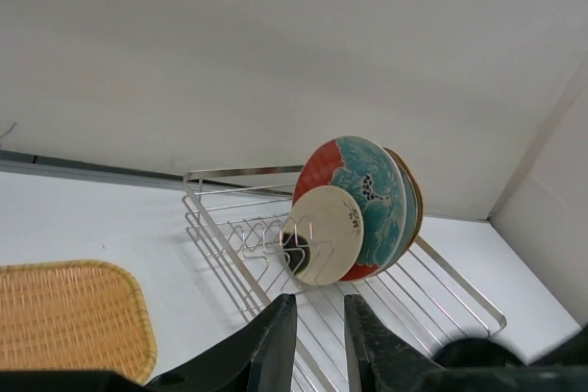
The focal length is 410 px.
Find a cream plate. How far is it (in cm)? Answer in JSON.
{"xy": [323, 229], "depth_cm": 60.5}
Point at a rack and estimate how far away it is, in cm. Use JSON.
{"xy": [427, 302], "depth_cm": 71.4}
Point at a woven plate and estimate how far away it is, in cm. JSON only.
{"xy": [75, 315], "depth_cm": 44.5}
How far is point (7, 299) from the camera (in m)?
0.426
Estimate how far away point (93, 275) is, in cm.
48.3
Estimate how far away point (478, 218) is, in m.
1.100
